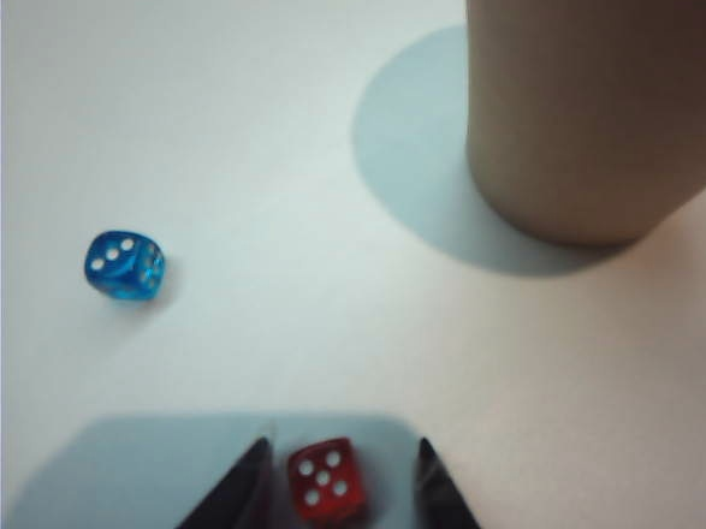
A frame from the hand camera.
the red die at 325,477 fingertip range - 0.004 m.
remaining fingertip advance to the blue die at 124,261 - 0.030 m.
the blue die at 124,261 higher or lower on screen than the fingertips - Higher.
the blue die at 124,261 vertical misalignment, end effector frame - Up by 0.022 m.
